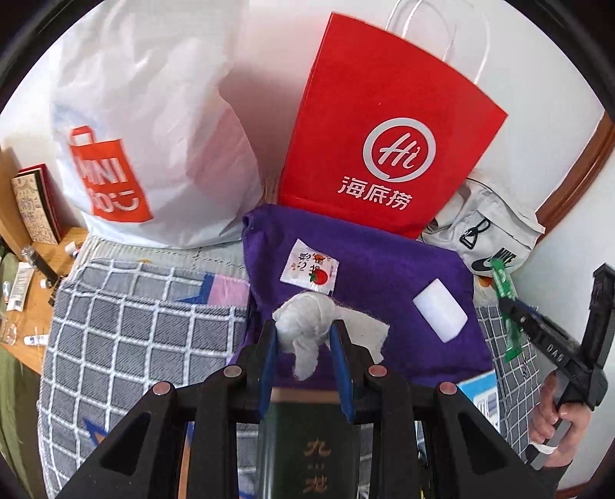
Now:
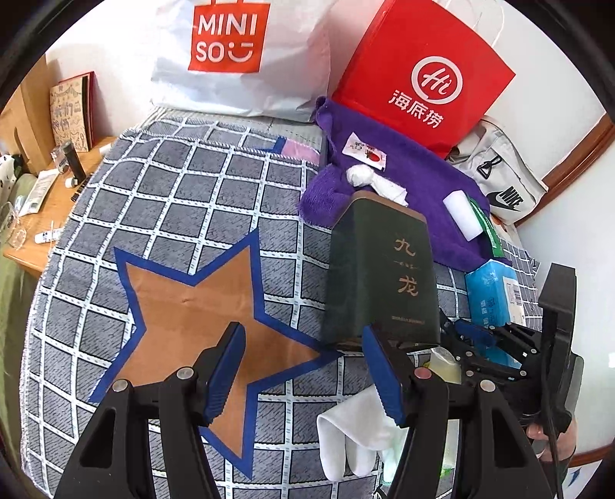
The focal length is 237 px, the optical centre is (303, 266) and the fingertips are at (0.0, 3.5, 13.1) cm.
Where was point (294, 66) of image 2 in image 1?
[190, 201]
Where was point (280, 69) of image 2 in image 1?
[177, 207]
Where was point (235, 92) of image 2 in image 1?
[144, 235]
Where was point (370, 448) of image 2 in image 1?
out of view
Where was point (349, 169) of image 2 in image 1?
[279, 315]
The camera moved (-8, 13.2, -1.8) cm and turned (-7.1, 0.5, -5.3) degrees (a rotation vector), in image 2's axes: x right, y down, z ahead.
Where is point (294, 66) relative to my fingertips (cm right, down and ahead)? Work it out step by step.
Match in image 1: (190, 201)
Lens distortion: too large to triangulate
Depth ≈ 19.0 cm
Right of the camera ≈ -1.1 cm
Down from the camera ≈ -21.9 cm
Offset = (right, down, depth) − fingertips = (-1.1, -21.9, 19.0) − (0.0, 3.5, 13.1) = (-1.1, -25.4, 5.9) cm
If I closed now, would that point be between the fingertips? no
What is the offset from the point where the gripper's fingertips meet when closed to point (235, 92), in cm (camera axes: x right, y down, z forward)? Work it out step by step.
Match in image 1: (144, 235)
Lens distortion: too large to triangulate
Depth ≈ 21.5 cm
Right of the camera ≈ -8.0 cm
Down from the camera ≈ -20.6 cm
Offset = (right, down, depth) − fingertips = (-8.0, -20.6, 21.5) − (0.0, 3.5, 13.1) = (-8.0, -24.1, 8.4) cm
If I closed now, would that point be between the fingertips? no
